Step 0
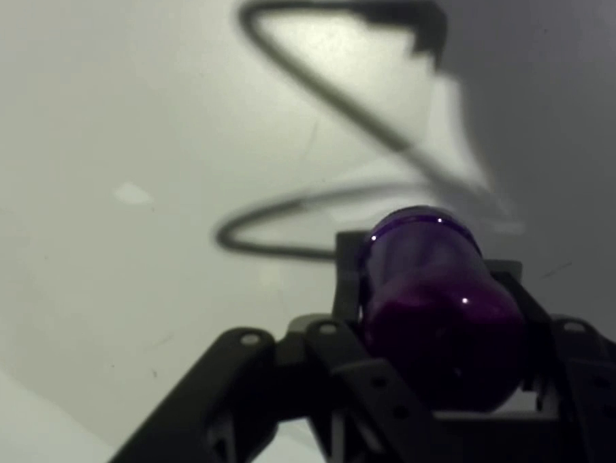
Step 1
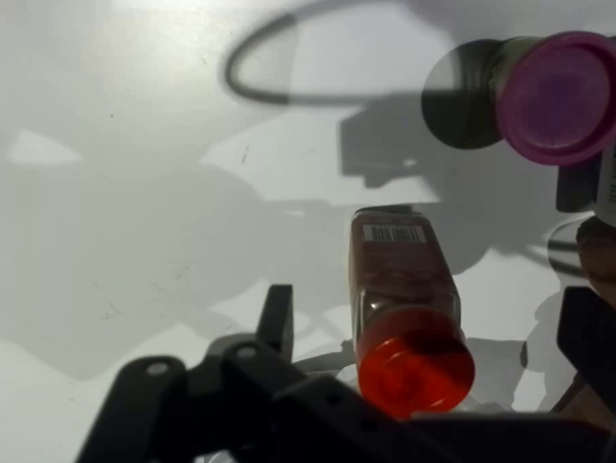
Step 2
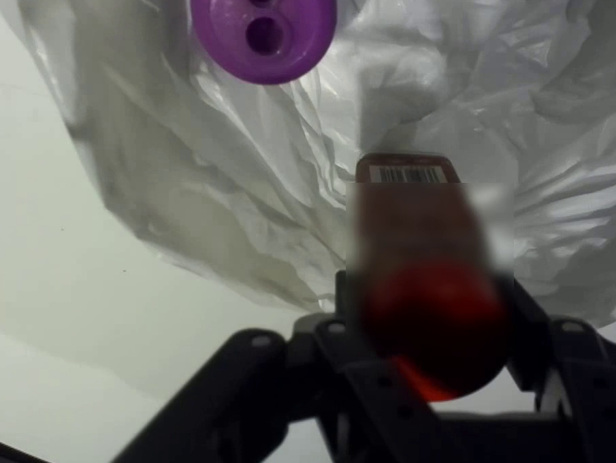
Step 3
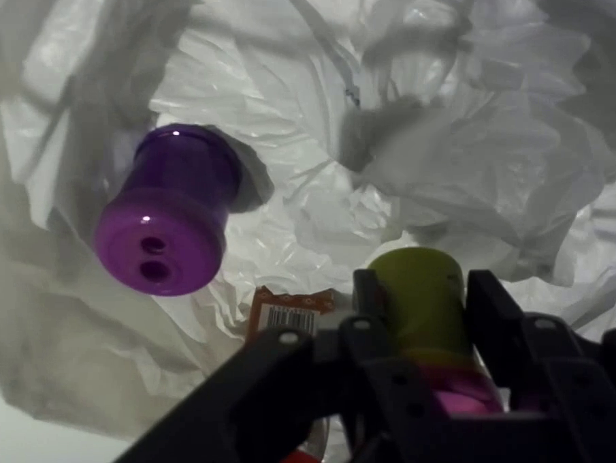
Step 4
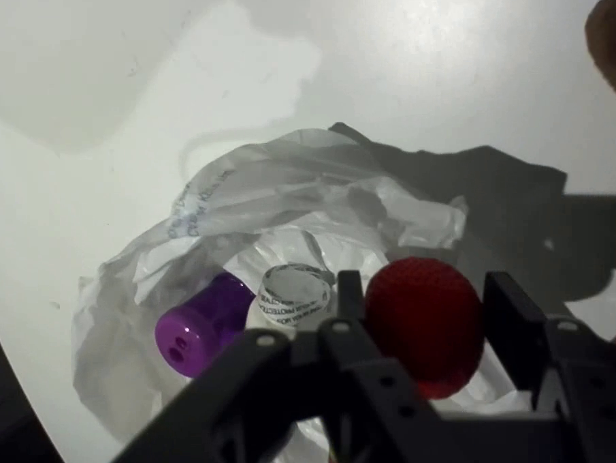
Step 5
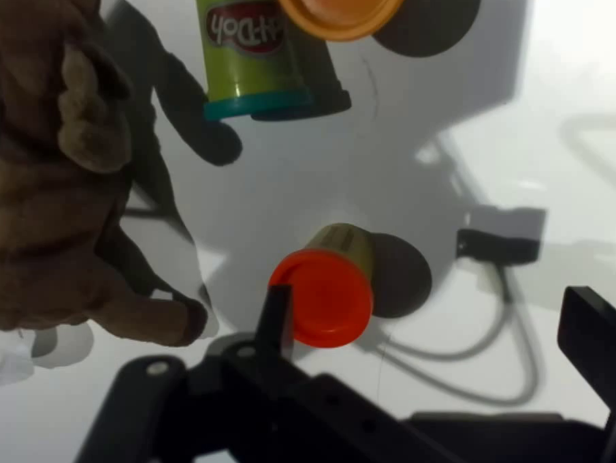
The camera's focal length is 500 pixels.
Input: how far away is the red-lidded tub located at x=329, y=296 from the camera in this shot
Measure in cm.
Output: Somewhere near 24.0cm.
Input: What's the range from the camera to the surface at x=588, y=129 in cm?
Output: 22.4cm from the camera.
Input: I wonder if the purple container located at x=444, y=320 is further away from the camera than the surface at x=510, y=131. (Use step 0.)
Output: No
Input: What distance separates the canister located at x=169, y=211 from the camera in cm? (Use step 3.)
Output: It's roughly 17.5cm from the lens.
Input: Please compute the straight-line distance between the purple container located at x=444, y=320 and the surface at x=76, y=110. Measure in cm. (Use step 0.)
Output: Somewhere around 16.1cm.
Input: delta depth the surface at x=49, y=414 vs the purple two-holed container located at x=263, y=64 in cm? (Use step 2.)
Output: Approximately 24.7cm.
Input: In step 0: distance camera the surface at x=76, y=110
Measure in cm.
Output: Approximately 20.0cm.
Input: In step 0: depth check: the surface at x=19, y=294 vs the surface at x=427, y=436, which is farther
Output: It would be the surface at x=19, y=294.
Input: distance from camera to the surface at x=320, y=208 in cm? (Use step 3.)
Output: About 21.6cm.
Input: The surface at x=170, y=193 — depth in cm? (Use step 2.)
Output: It's roughly 18.2cm from the lens.
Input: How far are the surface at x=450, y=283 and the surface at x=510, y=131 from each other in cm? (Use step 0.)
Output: ~6.6cm
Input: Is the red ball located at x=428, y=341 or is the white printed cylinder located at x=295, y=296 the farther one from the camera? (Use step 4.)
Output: The farther one is the white printed cylinder.
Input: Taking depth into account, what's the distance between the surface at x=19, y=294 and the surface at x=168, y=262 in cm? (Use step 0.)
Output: roughly 8.2cm
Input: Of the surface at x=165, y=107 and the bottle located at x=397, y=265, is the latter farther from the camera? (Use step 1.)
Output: No
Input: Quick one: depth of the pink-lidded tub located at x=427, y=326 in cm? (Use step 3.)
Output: Depth: 14.8cm.
